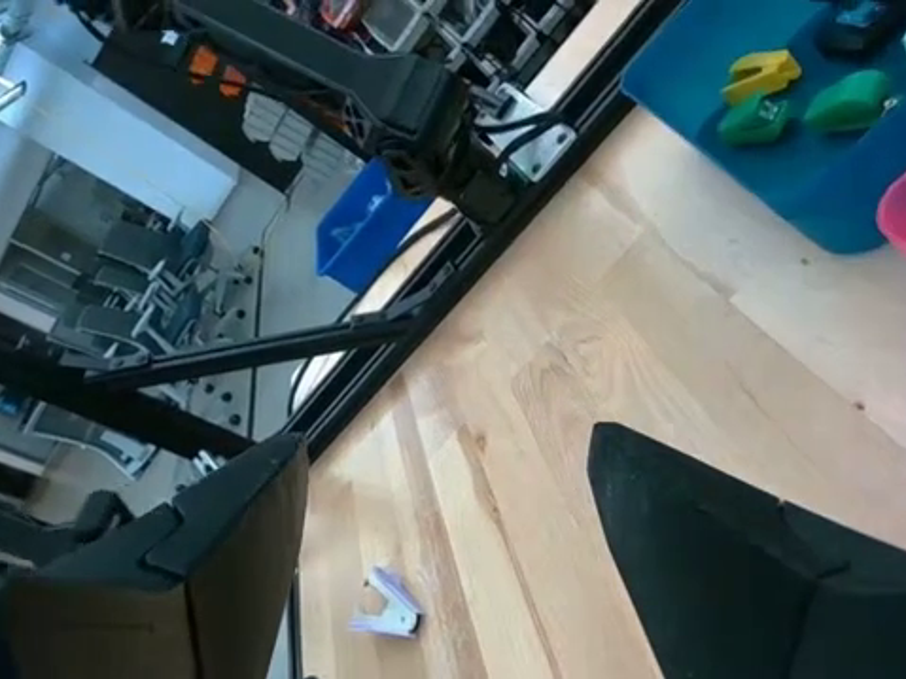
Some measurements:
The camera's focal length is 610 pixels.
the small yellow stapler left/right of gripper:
right
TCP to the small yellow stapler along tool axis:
30 cm
